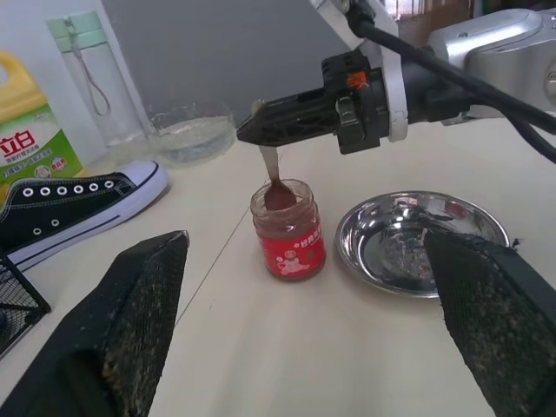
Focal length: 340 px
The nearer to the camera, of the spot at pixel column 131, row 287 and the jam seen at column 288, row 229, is the spot at pixel column 131, row 287.
